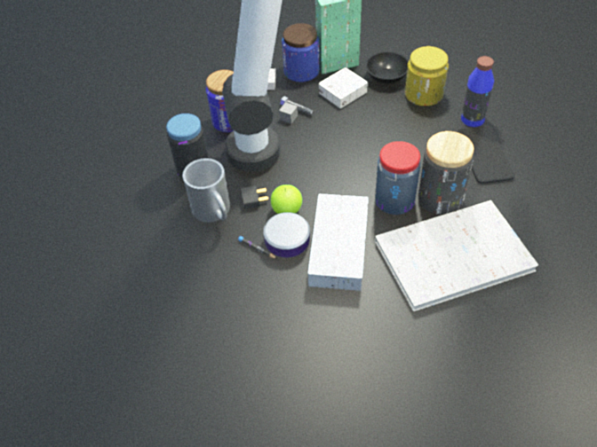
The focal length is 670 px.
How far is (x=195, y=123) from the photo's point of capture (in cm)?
127.8

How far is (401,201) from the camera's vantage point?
4.080ft

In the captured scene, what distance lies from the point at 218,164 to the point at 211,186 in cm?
5.6

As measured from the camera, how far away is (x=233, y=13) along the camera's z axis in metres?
1.73

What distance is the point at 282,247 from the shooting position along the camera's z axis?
1.20 meters

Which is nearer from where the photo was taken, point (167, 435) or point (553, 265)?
point (167, 435)

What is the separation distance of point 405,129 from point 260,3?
18.46 inches

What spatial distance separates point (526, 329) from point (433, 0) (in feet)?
3.17

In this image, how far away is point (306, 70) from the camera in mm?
1511

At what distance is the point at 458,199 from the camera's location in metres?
1.24

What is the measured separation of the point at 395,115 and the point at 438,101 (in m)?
0.10

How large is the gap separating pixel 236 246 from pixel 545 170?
0.63m

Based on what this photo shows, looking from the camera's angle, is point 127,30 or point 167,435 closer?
point 167,435

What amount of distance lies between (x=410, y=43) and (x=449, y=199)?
21.40 inches

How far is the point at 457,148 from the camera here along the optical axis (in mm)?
1184

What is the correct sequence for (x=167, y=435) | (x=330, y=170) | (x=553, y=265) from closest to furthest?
(x=167, y=435) → (x=553, y=265) → (x=330, y=170)

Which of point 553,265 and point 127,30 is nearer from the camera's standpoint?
point 553,265

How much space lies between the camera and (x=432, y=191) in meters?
1.23

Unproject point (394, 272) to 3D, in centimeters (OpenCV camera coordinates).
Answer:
(17.0, 8.8, 119.2)

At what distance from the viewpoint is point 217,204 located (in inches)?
49.37

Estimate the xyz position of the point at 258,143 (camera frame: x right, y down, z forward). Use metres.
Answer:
(-0.081, -0.162, 1.336)

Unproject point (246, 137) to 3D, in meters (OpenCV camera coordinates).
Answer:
(-0.103, -0.170, 1.320)

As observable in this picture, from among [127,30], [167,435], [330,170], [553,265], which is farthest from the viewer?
[127,30]
